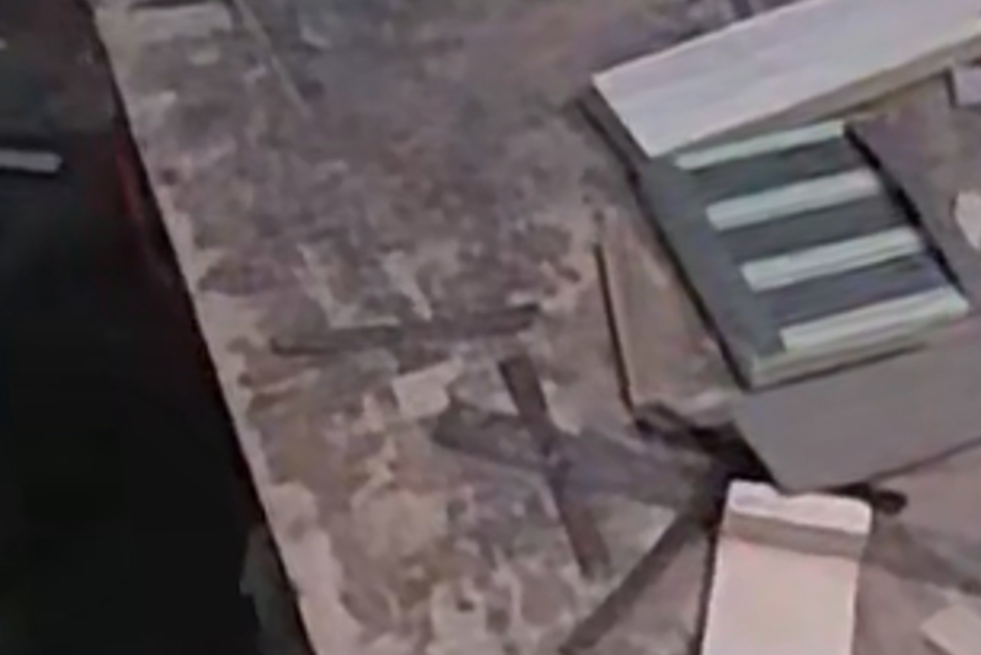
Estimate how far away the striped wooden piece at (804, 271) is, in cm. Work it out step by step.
Endpoints: (755, 135), (867, 358)
Actual size ≈ 10.2 cm
Apparent size = √((867 − 755)² + (358 − 135)²) = 250 px
Focal length ≈ 1970 px
Distance = focal length × actual size / apparent size = 1970 × 10.2 / 250 = 80.4 cm
